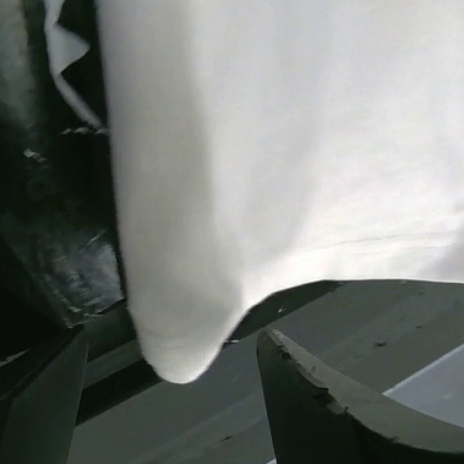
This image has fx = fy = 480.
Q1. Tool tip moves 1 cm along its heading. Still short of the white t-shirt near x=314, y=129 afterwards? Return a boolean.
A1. true

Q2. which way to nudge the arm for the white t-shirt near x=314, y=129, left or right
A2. right

